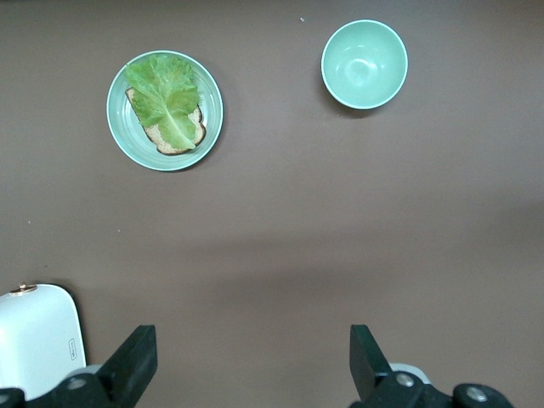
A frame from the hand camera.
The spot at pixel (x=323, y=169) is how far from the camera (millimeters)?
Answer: About 584 millimeters
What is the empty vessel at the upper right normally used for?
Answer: Holding food
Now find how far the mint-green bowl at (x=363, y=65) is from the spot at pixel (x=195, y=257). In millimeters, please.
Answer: About 446 millimeters
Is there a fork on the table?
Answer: No, there is no fork visible on the table.
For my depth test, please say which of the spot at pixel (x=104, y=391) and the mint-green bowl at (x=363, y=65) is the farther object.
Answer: The mint-green bowl at (x=363, y=65)
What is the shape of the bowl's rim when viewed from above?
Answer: Round
